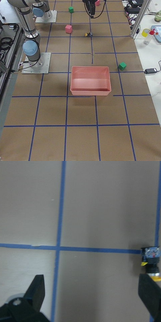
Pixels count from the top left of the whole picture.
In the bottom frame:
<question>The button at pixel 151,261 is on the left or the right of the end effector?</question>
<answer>Right.</answer>
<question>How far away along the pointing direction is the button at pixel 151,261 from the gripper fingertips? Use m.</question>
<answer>0.196 metres.</answer>
